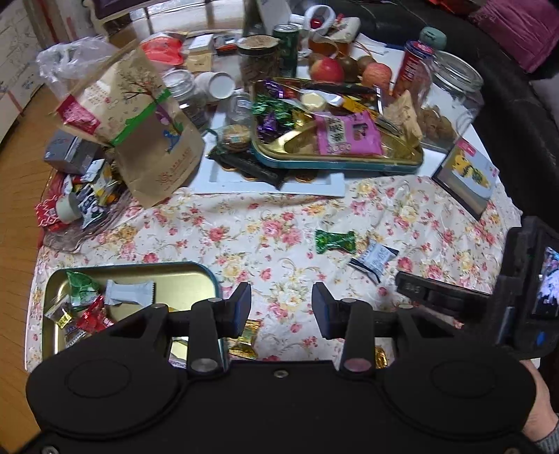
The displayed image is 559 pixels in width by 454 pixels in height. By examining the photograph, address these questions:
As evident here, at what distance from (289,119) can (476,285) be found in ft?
1.298

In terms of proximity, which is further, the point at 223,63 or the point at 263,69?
the point at 223,63

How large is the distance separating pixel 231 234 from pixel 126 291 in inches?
6.81

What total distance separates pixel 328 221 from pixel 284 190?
7.8 centimetres

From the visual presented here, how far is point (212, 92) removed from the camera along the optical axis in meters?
0.402

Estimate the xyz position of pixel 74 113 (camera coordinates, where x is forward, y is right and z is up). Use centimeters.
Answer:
(24.2, -28.0, 15.4)

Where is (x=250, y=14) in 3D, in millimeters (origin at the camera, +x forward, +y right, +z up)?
(395, -64, 431)

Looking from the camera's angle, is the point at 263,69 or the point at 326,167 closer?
the point at 326,167

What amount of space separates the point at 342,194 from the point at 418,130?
193mm

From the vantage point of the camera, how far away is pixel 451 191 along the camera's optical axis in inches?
15.89

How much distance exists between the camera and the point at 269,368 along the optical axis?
61 millimetres

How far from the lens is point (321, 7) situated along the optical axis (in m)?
0.508

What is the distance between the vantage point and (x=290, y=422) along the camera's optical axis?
0.142 ft

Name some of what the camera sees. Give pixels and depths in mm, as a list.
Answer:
- gold tray (175, 276): 333 mm

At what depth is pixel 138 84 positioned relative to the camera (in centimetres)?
29.9

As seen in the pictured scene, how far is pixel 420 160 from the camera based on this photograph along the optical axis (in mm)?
394

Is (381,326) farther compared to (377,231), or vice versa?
(377,231)

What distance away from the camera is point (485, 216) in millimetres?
388
